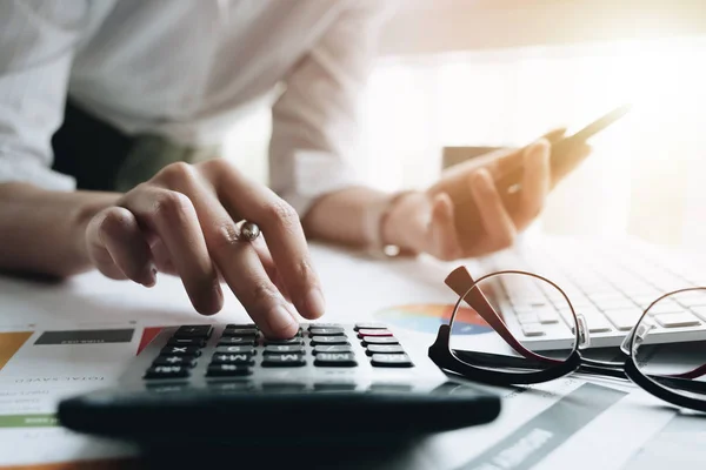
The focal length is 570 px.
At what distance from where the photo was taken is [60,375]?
0.24 m

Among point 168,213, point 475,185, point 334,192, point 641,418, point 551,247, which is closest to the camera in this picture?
point 641,418

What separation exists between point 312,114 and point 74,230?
16.4 inches

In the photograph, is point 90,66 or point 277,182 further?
point 277,182

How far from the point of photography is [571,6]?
68 centimetres

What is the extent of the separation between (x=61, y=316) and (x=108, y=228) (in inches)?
3.0

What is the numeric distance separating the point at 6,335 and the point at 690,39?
700 millimetres

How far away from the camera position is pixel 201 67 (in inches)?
26.4

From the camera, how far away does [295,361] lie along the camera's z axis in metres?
0.21

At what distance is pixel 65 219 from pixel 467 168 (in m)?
0.35

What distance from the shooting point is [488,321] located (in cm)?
28

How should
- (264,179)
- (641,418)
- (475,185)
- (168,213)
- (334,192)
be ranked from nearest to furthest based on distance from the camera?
(641,418) < (168,213) < (475,185) < (334,192) < (264,179)

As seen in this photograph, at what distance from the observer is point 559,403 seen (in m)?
0.22

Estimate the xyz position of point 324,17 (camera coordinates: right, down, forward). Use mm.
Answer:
(-36, -273, 708)

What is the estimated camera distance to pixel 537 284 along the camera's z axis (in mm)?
379

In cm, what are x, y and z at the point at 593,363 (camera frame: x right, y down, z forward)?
(10, 6, 24)

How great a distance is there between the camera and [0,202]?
0.44 m

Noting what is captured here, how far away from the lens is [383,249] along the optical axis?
61 centimetres

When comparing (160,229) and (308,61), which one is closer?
(160,229)

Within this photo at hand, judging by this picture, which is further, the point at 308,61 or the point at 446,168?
the point at 308,61

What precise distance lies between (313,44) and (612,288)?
1.77 feet

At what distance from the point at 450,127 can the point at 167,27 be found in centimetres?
47

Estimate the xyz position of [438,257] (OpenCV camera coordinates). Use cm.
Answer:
(8, 2, 53)
